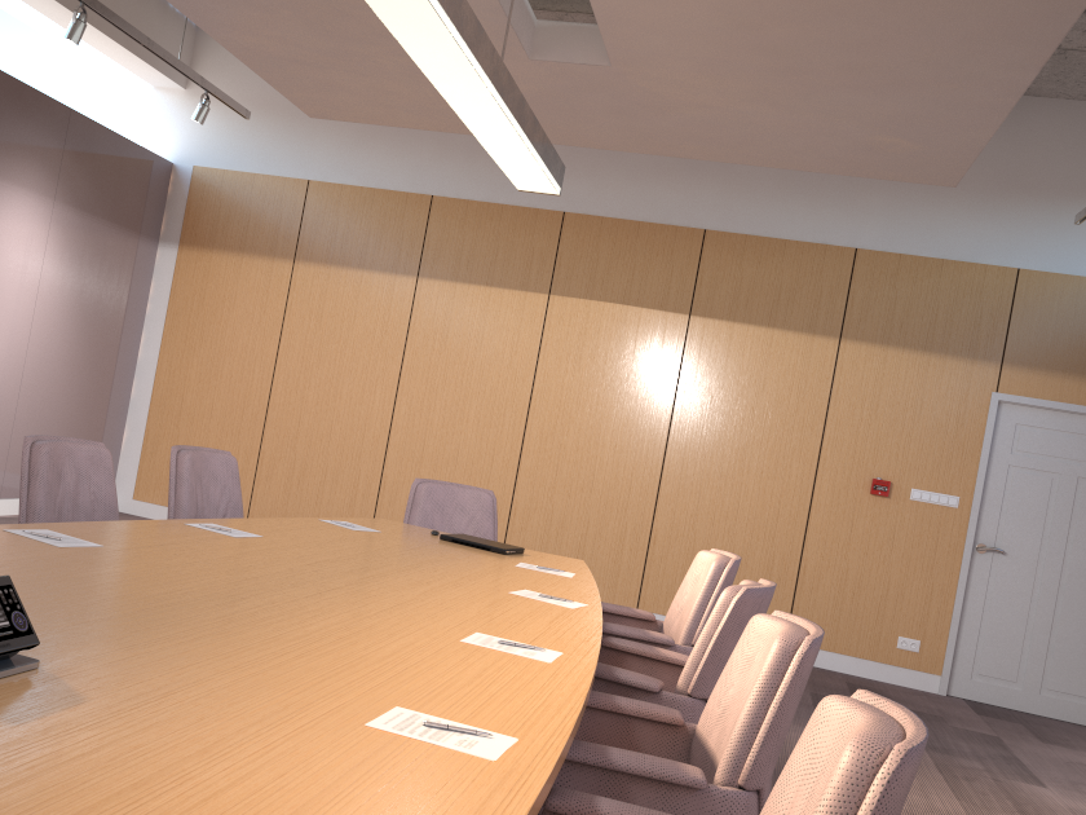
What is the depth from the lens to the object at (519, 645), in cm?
288.9
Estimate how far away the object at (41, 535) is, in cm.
325.0
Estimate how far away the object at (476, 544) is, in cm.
513.1
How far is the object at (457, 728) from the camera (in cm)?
199.6
